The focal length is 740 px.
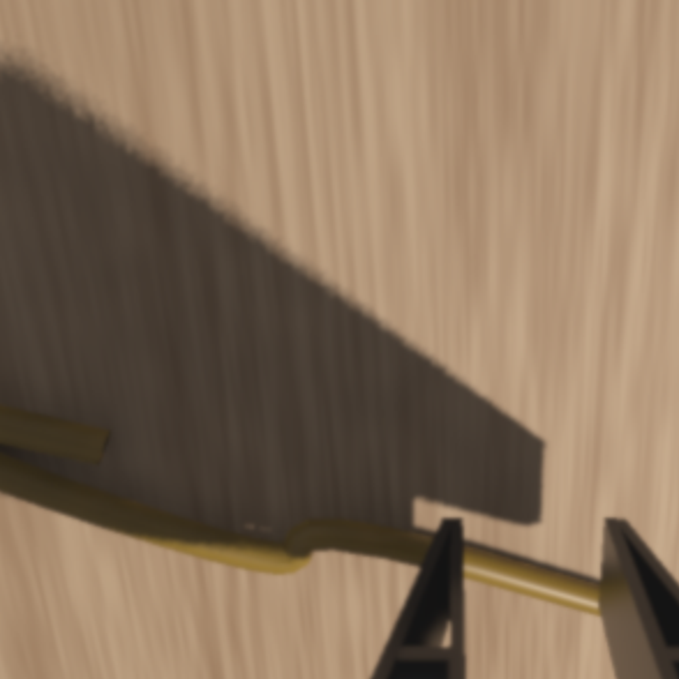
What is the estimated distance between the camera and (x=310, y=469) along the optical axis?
0.13 meters

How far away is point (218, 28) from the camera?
0.332 feet

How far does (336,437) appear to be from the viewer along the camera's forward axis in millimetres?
126

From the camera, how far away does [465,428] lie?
0.414 feet

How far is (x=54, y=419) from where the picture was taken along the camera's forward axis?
12.0 cm

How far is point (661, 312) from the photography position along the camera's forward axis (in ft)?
0.39

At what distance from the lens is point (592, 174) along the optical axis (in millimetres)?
110
